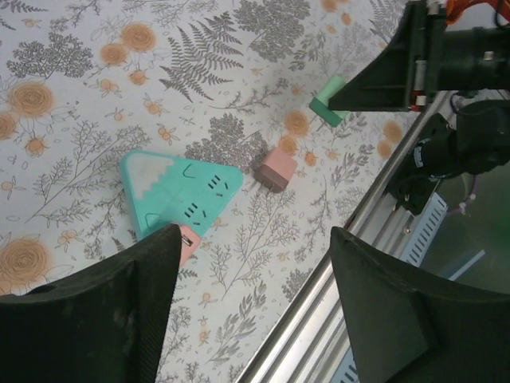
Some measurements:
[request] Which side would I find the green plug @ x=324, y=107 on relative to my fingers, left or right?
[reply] right
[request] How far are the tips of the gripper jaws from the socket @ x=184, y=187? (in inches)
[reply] 8.1
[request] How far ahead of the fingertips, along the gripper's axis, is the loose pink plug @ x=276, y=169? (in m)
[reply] 0.195
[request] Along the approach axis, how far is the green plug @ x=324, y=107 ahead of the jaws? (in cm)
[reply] 22.0
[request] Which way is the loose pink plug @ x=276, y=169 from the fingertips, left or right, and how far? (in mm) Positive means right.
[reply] 28
